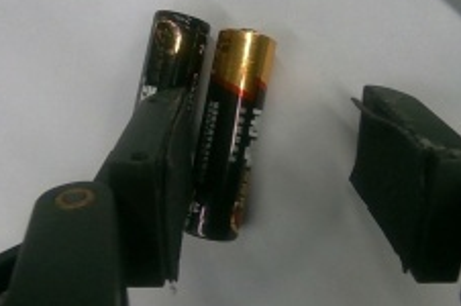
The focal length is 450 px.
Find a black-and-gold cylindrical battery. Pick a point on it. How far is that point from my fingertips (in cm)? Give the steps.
Where the fingertips would meet: pixel (277, 158), depth ≈ 11.2 cm
Black-and-gold cylindrical battery: pixel (243, 45), depth ≈ 10.3 cm
Forward = object depth - fingertip depth = 10.3 - 11.2 = -0.9 cm
Right of the fingertips ≈ -0.8 cm
Down from the fingertips ≈ -2.7 cm
Distance = sqrt(forward^2 + right^2 + down^2) = sqrt((-0.9)^2 + (-0.8)^2 + (-2.7)^2) = 3.0 cm
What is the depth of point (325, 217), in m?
0.113
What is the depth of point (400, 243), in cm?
7.9
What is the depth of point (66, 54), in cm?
12.1
